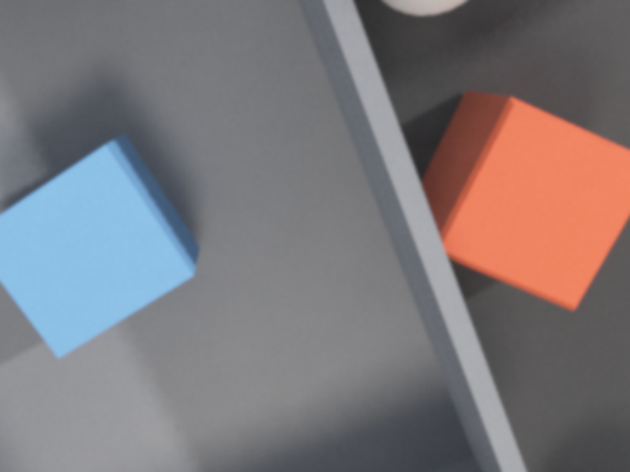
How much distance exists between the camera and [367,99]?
0.556 feet

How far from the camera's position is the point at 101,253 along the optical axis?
20.0cm

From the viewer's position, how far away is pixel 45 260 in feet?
0.65

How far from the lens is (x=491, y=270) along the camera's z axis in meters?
0.20

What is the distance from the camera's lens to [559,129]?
197 mm

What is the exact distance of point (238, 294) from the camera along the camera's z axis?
23.9 centimetres

